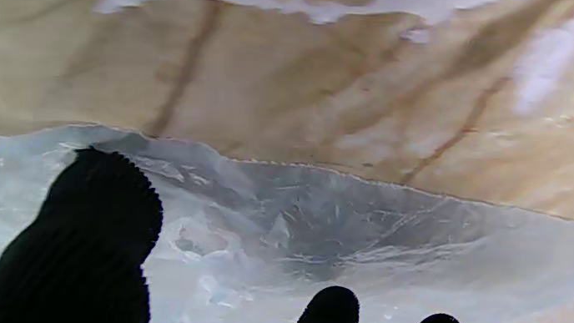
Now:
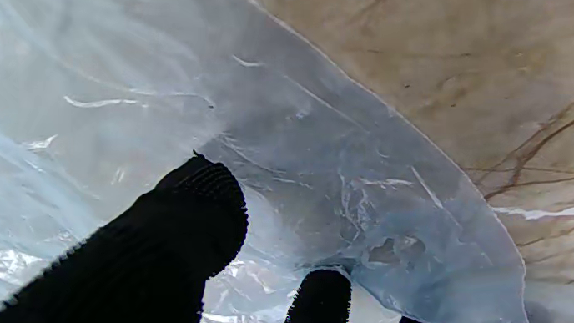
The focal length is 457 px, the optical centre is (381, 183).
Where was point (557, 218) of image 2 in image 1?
[368, 21]
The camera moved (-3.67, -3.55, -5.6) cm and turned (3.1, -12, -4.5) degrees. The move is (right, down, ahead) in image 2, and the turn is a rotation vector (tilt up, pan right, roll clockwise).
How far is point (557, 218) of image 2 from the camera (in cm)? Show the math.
Match in image 1: (368, 21)
Lens distortion: small
Without the rotation = (368, 21) rotated by (-3.1, 12, 4.5) degrees = (476, 49)
Disparity in y = 49 - 218 = -169 px
Pixels from centre = 49 - 183 = -134 px
Depth = (focal length · move down - pixels from centre · move ahead) / disparity = (457 · (-3.55) - (-134) · (-5.6)) / (-169) = (-1622.35 - 750.4) / (-169) = -2372.75 / (-169) = 14.0 cm
